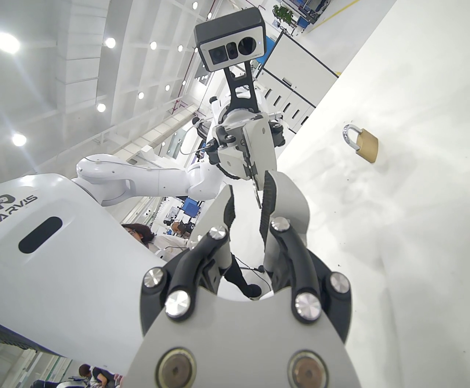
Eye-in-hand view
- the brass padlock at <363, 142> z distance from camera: 25.2 centimeters
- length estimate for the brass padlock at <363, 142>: 6.3 centimeters
